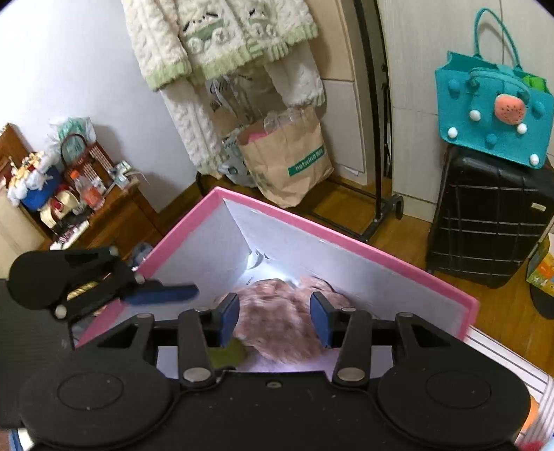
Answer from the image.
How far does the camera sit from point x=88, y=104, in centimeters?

85 centimeters

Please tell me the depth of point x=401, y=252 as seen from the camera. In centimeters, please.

95 centimeters

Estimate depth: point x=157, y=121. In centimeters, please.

115 centimeters

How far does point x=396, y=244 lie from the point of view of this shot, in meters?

0.98 meters

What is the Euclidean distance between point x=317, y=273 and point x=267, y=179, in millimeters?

789 millimeters

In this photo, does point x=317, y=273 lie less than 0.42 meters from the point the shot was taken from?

yes

